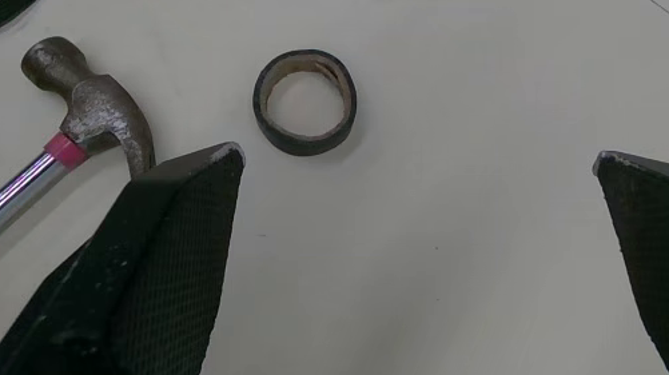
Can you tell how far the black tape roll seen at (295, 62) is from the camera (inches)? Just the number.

8.4

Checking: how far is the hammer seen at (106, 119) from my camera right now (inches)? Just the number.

7.4

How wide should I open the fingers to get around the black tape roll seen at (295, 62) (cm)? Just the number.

3.9

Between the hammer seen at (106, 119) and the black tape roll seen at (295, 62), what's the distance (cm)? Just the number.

7.3

